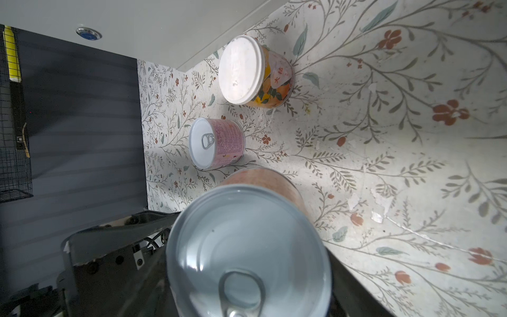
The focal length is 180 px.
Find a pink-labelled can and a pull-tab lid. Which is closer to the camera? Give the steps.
Pink-labelled can: at (215, 135), depth: about 25.3 cm
Pull-tab lid: at (249, 261), depth: about 7.8 cm
Compare the depths: 7.8 < 25.3
Closer to the camera: pull-tab lid
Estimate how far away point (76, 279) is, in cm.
12.3
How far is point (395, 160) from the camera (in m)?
0.164
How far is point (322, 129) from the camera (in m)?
0.208
